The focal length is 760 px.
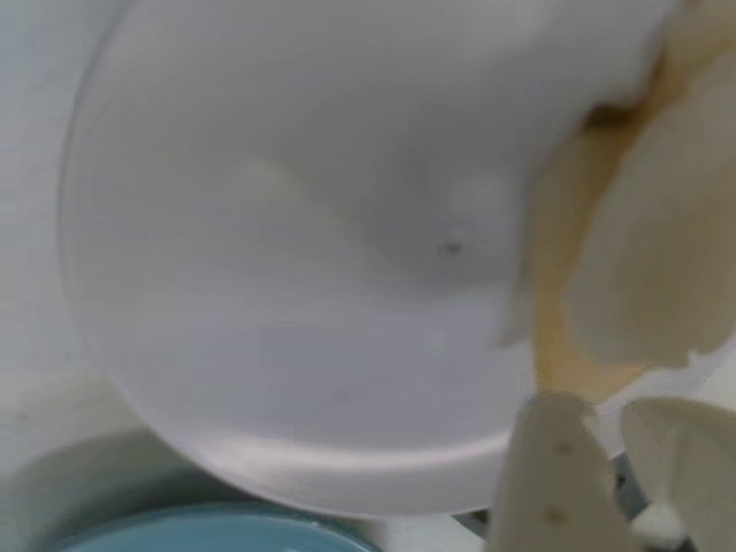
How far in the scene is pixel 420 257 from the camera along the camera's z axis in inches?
7.19

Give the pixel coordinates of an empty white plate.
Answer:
[286, 288]

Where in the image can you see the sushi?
(644,252)
